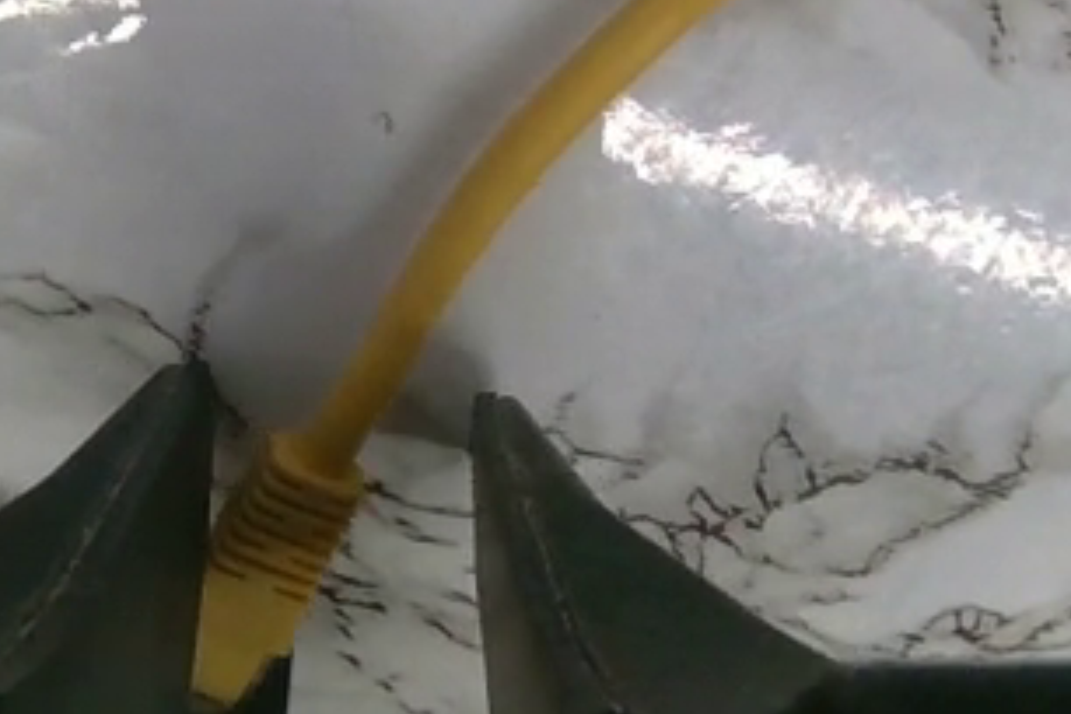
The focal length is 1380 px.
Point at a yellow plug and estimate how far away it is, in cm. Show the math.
Pixel: (285, 519)
Endpoints: (198, 698), (312, 462)
Size in the image = sqrt((312 - 198)**2 + (698 - 462)**2) = 262 px
Real size ~ 2.9 cm
Depth = focal length * real size / size in the image = 1380 * 2.9 / 262 = 15.3 cm
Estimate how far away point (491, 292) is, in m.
0.15
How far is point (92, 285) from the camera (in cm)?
14.5
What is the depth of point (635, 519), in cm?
16.0
